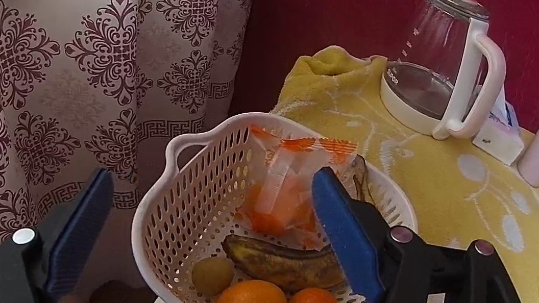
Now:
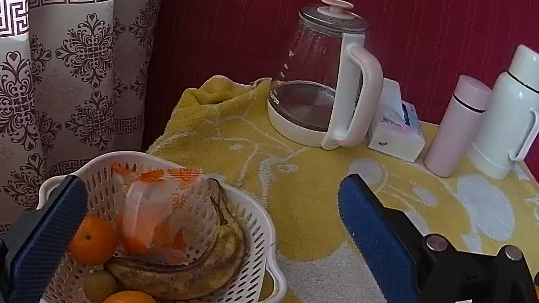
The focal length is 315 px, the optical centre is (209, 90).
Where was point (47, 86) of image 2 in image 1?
[144, 39]
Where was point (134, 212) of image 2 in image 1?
[277, 185]
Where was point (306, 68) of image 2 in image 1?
[427, 50]
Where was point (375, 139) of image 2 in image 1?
[480, 135]
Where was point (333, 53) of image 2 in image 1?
[455, 38]
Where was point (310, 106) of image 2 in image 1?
[423, 91]
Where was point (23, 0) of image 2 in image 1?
out of view
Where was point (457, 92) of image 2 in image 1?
out of view
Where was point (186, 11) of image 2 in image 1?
out of view
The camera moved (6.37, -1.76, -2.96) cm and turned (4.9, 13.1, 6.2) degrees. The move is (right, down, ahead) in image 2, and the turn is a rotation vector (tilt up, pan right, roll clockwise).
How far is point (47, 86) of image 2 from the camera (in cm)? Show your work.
Match in image 1: (144, 39)
Lens distortion: too large to triangulate
Depth ≈ 55.0 cm
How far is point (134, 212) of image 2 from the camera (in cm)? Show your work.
Match in image 1: (277, 185)
Lens distortion: too large to triangulate
Depth ≈ 22.6 cm
